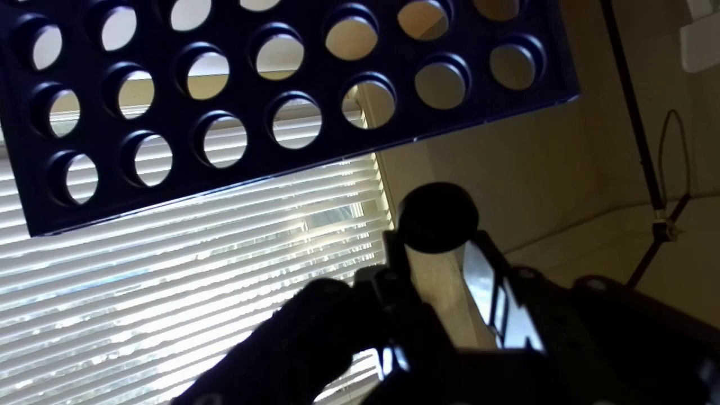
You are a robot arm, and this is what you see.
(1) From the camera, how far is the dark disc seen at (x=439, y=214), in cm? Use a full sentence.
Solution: Along the camera's viewing axis, the dark disc seen at (x=439, y=214) is 16.7 cm out.
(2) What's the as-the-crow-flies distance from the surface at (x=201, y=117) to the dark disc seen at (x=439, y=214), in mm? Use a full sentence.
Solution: Measured point to point, the surface at (x=201, y=117) and the dark disc seen at (x=439, y=214) are 116 mm apart.
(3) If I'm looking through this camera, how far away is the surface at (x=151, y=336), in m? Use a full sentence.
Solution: From where the picture was taken, the surface at (x=151, y=336) is about 0.627 m away.
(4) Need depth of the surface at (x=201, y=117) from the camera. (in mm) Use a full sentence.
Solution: The distance from the camera to the surface at (x=201, y=117) is 189 mm.
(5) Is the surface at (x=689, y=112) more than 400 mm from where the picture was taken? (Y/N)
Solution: Y
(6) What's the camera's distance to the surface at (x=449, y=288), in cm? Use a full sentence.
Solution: The estimated depth of the surface at (x=449, y=288) from the camera is 84.4 cm.
